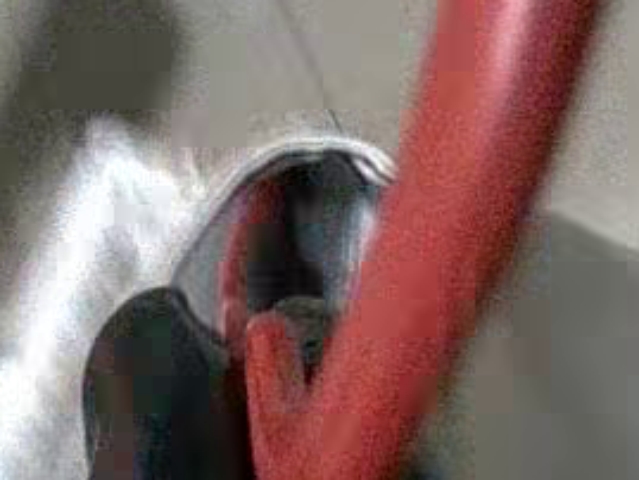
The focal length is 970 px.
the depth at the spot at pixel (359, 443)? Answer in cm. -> 5.5 cm
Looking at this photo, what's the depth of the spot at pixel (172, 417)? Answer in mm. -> 72 mm
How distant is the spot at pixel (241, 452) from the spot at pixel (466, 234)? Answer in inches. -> 1.0 in
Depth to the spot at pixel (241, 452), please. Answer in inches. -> 2.8 in
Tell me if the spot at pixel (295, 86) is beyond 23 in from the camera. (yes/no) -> Yes
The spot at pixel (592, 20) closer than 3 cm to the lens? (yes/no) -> No
